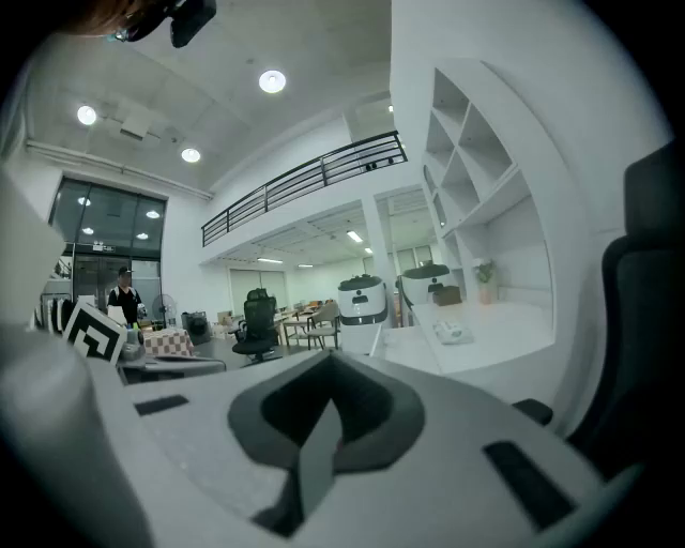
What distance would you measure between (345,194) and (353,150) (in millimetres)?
1125

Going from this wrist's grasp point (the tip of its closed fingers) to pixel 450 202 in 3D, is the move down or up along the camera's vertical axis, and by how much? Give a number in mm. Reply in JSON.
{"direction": "up", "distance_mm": 540}

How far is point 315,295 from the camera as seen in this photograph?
5.69 meters

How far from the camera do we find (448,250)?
44.81 inches

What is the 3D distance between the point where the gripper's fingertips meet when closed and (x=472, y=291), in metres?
1.16

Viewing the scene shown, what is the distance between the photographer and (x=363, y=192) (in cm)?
247.3

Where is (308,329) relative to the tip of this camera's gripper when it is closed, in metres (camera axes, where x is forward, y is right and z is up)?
(2.151, -0.369, -0.735)

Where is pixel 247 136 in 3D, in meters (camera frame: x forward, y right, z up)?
(3.126, -2.242, 3.563)

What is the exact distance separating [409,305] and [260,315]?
6.441 feet

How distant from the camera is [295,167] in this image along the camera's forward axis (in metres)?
3.12

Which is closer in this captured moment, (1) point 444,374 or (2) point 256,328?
(1) point 444,374

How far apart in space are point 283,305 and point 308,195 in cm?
420.8

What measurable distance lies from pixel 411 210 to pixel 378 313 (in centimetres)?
289.6

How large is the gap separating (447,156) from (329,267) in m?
4.81

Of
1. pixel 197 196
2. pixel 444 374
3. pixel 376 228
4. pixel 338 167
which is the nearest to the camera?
pixel 444 374

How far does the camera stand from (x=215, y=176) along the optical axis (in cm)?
392.5

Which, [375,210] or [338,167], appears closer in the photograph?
[375,210]

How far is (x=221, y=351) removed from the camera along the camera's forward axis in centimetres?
286.3

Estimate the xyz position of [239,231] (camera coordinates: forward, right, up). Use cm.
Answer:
(350.9, -229.5, 103.0)

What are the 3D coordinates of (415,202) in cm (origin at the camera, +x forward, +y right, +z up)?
(329.4, 184.0, 163.4)

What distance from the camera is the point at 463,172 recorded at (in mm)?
766

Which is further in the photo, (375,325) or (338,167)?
(338,167)

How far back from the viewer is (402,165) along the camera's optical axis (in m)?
2.23

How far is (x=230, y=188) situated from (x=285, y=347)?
4.64 m

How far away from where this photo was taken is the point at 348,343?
172.2 centimetres

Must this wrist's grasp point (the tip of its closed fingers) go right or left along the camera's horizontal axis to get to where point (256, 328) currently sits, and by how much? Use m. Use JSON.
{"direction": "left", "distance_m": 1.112}

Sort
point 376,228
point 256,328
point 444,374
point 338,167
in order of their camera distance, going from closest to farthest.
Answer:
point 444,374 < point 256,328 < point 376,228 < point 338,167
